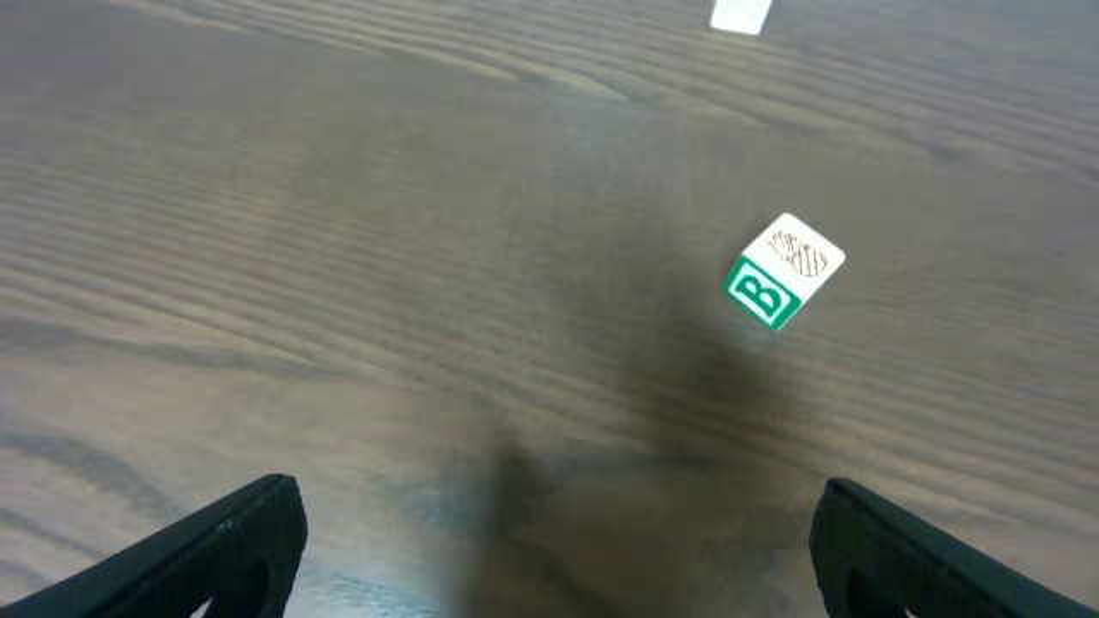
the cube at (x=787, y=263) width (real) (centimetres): 4.1
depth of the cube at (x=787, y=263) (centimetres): 21.7
